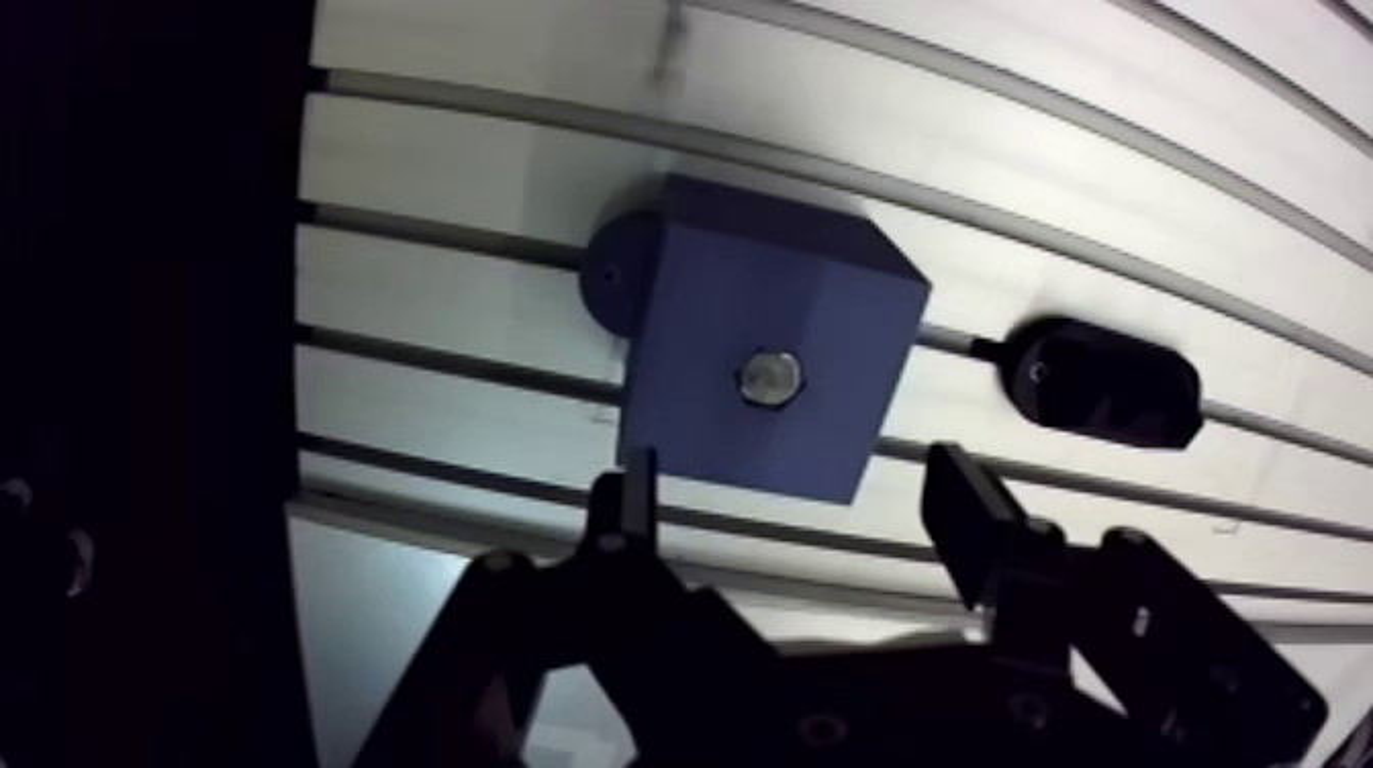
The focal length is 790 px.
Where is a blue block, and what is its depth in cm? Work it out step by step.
Pixel: (783, 278)
Endpoints: (643, 318), (899, 374)
Size in the image = sqrt((899 - 643)^2 + (374 - 318)^2) = 262 px
True size: about 7.4 cm
Distance from the camera = focal length * true size / size in the image = 790 * 7.4 / 262 = 22.3 cm
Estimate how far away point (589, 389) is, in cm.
30.3
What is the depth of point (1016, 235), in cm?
27.4
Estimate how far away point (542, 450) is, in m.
0.31
